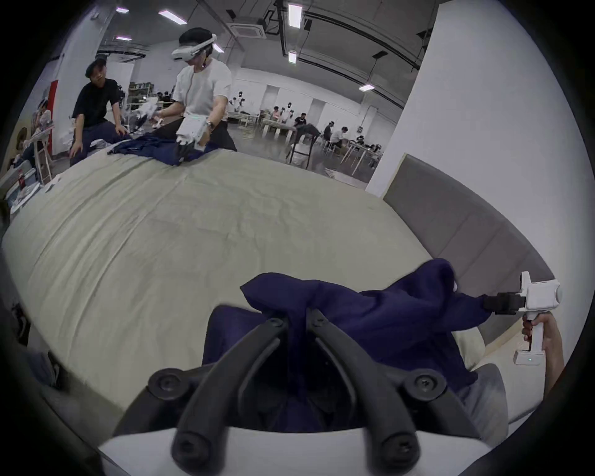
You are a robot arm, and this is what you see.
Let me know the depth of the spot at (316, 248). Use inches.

It's about 17.8 in away.

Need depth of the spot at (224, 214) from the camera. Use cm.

Its depth is about 43.1 cm.

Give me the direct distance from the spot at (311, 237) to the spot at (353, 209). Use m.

That's roughly 0.376 m.

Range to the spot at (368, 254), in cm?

Close to 51.4 cm.

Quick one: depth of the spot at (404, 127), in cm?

The spot at (404, 127) sits about 113.2 cm away.

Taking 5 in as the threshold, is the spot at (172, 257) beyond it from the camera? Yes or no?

Yes.

